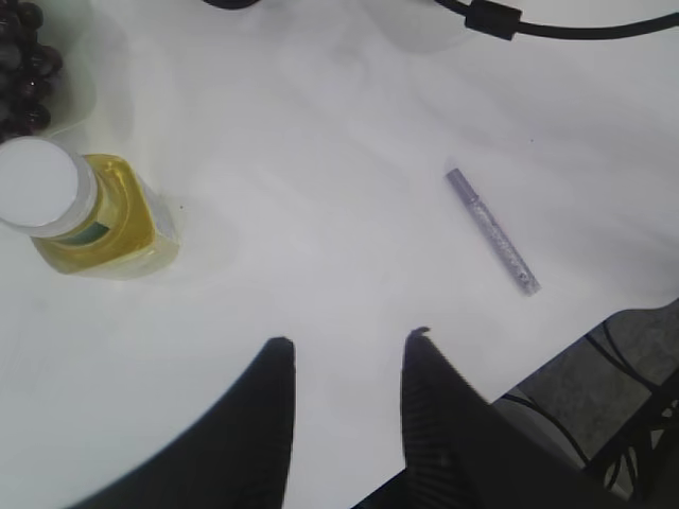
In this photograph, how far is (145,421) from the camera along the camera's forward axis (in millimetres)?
400

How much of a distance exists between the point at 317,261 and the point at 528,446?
1.190 ft

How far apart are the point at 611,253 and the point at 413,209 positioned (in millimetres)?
191

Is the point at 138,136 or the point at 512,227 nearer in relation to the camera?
the point at 138,136

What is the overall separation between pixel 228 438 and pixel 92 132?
399mm

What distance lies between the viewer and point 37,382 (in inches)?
15.37

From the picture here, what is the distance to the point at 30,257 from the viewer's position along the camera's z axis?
398 millimetres

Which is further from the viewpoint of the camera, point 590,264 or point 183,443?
point 590,264

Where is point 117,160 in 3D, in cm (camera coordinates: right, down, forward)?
(-12.4, -4.3, 29.2)

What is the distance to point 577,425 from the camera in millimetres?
1253

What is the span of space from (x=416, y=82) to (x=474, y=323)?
0.721 ft

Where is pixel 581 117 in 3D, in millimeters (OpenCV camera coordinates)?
(226, -113, 492)

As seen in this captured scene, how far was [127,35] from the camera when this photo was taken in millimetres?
428

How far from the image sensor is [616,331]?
4.013ft

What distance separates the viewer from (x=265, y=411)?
8.5 centimetres

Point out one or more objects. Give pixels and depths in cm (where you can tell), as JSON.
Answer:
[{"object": "black cable", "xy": [554, 32]}, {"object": "silver colored glue pen", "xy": [493, 232], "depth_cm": 45.5}]

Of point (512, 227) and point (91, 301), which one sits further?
point (512, 227)

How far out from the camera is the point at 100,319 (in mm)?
402
